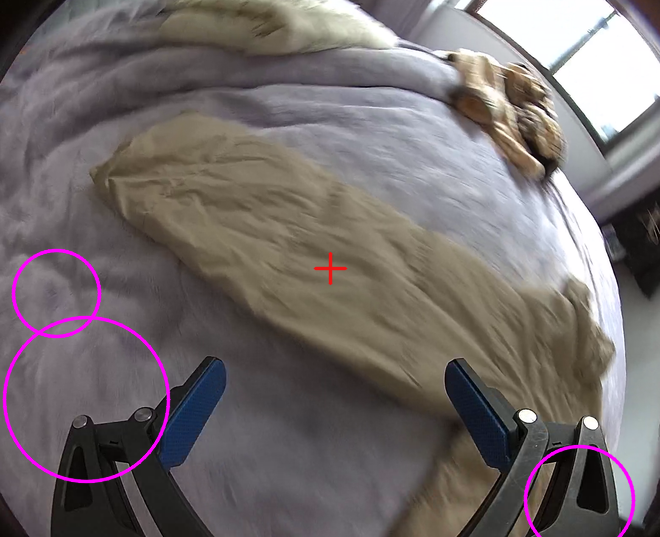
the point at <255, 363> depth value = 6.4in.
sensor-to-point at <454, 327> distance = 8.3in.
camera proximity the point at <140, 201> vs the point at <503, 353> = The point at <140, 201>.
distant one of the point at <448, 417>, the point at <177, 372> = The point at <448, 417>.
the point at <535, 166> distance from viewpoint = 18.5in.
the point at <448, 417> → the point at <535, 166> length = 25.0in.
